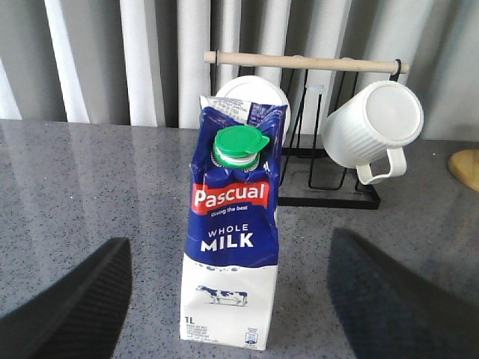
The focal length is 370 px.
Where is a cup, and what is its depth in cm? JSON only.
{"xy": [382, 120], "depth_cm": 38.9}
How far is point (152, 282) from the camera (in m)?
0.365
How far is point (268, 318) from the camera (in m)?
0.290
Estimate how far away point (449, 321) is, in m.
0.066
